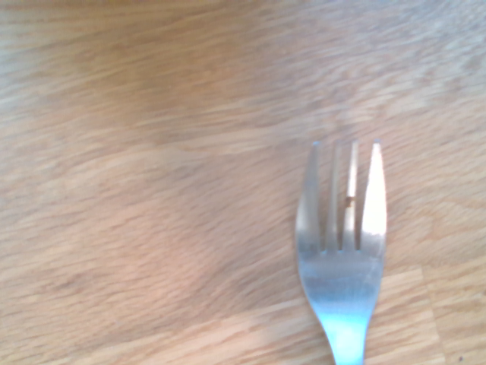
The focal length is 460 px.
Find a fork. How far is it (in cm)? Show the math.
Pixel: (339, 277)
Edge pixels: (298, 252), (384, 252)
Span in the image = 384 - 298 = 86 px
Actual span ~ 2.5 cm
Depth = focal length * actual span / span in the image = 460 * 2.5 / 86 = 13.4 cm
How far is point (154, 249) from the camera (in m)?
0.134
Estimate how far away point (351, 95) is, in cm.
13.8
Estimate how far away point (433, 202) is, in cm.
13.7
